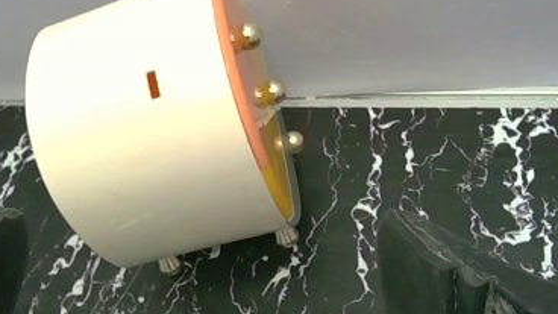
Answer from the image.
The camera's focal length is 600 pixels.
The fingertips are 16.2 inches off the table.
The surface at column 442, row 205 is 0.0 inches above the table.
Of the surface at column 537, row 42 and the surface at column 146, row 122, the surface at column 537, row 42 is lower.
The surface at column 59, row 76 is 9.7 inches above the table.
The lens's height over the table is 21.1 inches.
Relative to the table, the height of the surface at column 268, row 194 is 5.9 inches.
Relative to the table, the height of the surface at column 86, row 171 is 8.2 inches.
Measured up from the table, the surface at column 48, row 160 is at 8.6 inches.
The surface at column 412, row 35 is 2.8 inches above the table.
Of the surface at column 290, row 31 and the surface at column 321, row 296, the surface at column 290, row 31 is higher.
